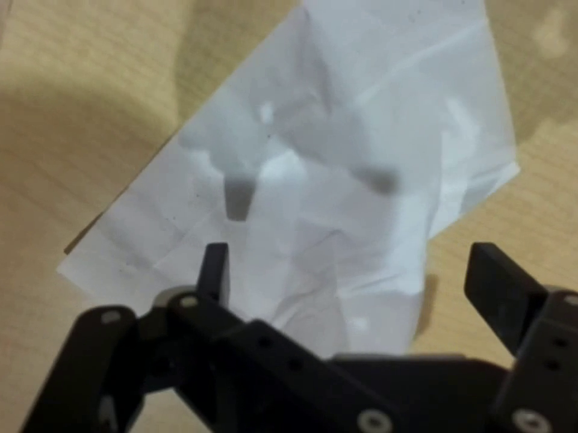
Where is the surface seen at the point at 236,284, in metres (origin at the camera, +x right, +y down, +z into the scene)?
(-0.023, 0.030, 0.196)

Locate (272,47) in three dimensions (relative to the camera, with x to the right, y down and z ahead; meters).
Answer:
(-0.006, -0.060, 0.158)

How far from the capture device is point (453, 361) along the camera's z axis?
0.323 ft

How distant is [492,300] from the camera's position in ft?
0.477

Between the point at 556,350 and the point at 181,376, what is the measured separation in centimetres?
8.7

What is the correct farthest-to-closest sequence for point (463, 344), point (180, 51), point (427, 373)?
1. point (463, 344)
2. point (180, 51)
3. point (427, 373)

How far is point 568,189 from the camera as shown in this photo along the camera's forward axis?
19.5cm

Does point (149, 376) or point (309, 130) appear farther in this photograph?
point (309, 130)

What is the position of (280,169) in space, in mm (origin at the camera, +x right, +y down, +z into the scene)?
(-3, -19, 177)

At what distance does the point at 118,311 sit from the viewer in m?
0.108

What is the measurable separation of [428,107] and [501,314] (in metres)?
0.080

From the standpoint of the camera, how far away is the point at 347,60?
6.40 inches

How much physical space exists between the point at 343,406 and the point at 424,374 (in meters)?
0.028

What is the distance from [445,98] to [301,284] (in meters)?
0.097

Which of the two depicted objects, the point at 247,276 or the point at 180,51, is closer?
the point at 180,51

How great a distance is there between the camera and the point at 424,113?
6.85 inches

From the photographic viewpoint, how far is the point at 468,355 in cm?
22.7

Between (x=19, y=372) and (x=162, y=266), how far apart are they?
0.090m

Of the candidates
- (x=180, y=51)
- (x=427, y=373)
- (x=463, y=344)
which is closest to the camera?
(x=427, y=373)

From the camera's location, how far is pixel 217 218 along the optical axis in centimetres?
18.2

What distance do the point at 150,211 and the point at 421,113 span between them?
4.48 inches

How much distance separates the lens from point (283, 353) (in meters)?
0.089

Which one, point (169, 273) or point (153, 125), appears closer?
point (153, 125)
